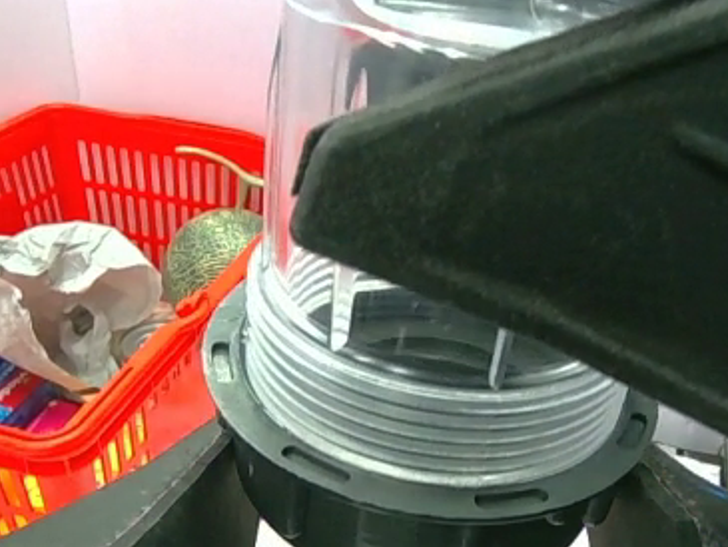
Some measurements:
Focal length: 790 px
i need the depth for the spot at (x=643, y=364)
About 7.2 cm
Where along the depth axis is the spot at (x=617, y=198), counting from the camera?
About 6.9 cm
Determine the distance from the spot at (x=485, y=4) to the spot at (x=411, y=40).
About 0.8 cm
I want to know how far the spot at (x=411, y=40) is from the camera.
About 8.1 cm
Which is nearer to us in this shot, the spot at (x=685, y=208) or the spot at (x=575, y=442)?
The spot at (x=685, y=208)
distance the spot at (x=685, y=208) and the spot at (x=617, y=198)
About 0.6 cm
